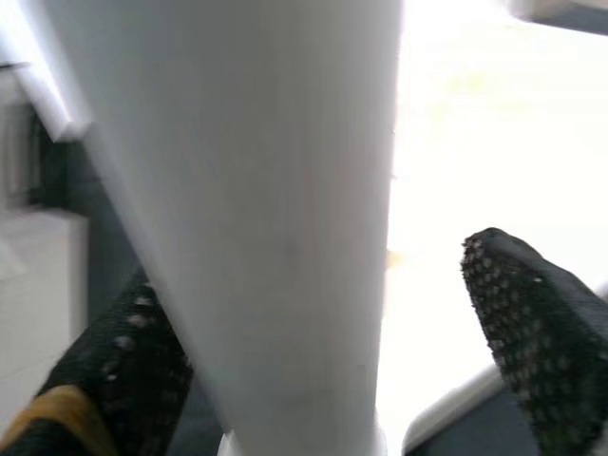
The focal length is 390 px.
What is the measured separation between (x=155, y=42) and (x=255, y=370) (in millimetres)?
48

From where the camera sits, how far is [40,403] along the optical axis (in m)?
0.055

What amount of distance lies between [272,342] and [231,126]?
3.2 centimetres

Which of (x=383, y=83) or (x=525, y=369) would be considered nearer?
(x=383, y=83)

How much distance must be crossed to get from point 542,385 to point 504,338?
0.038 ft

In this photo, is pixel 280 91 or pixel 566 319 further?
pixel 566 319

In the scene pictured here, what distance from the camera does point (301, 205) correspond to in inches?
1.84

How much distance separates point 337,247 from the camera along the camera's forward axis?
0.170ft

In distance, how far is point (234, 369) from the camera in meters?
0.063

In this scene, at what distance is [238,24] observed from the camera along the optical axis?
38 mm

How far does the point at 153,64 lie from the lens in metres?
0.040

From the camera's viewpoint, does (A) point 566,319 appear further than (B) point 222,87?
Yes

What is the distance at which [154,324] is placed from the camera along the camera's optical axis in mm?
65

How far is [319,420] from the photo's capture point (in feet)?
0.247

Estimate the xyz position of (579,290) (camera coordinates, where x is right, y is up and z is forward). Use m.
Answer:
(0.050, -0.012, 0.070)

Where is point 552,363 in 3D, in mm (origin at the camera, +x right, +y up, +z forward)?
(41, -23, 64)

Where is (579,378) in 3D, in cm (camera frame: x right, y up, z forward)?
(4.3, -2.4, 5.9)

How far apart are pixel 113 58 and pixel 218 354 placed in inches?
1.76

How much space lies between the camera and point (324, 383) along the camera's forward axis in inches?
2.59

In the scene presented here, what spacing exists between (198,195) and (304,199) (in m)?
0.013
